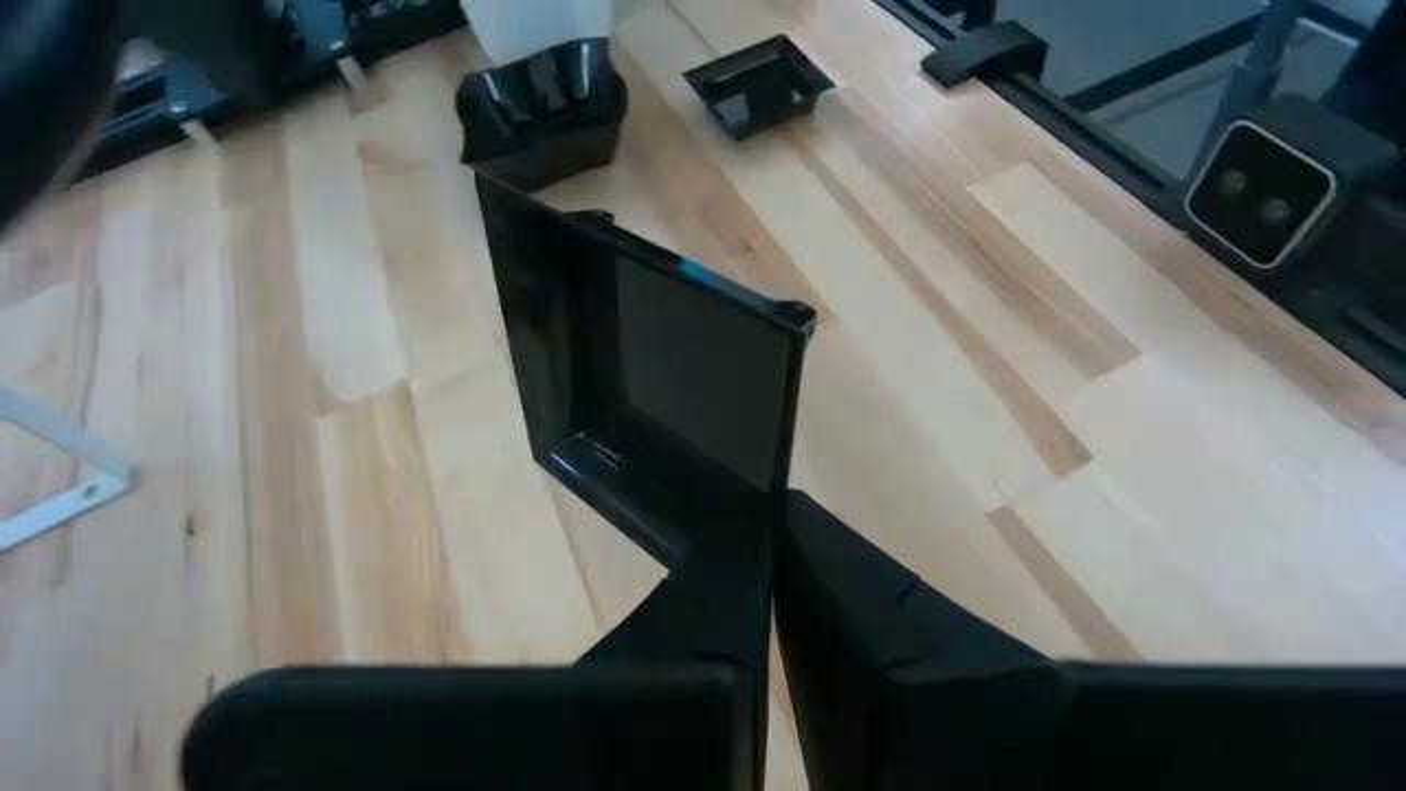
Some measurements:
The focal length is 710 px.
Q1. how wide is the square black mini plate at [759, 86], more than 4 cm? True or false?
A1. true

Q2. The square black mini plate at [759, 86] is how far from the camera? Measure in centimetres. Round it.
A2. roughly 38 cm

